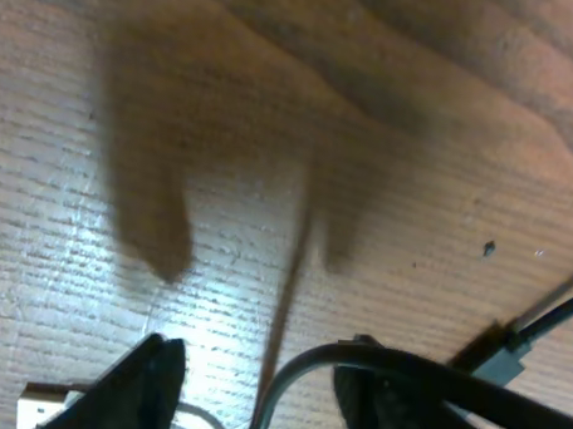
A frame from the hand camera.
How far away from the viewer does the spot at [380, 353] sit?
1: 5.5 cm
2: 11.6 cm
3: 16.9 cm
4: 8.0 cm

4

is the camera less than 20 cm away from the spot at [179, 370]
1: Yes
2: No

1

Please compute the straight-line distance between the spot at [344, 44] and the spot at [358, 223].
1: 4.6 cm
2: 7.1 cm

1

How far does the spot at [70, 316] lie from the point of view of this shot?
1: 10.7 cm
2: 6.4 cm

1

Tell me which of the spot at [416, 241] and the spot at [344, 44] is more distant from the lens.
1: the spot at [416, 241]
2: the spot at [344, 44]

1

Give me the depth of the spot at [358, 223].
1: 11.2 cm
2: 5.3 cm
3: 2.5 cm

1

Checking: how far is the spot at [118, 312] from my camera right now?
1: 3.1 cm
2: 10.9 cm
3: 5.8 cm

2

Using depth, how far is the spot at [118, 312] from the spot at [416, 241]?
1: 18.9 cm
2: 5.7 cm
3: 8.5 cm
4: 12.7 cm

3

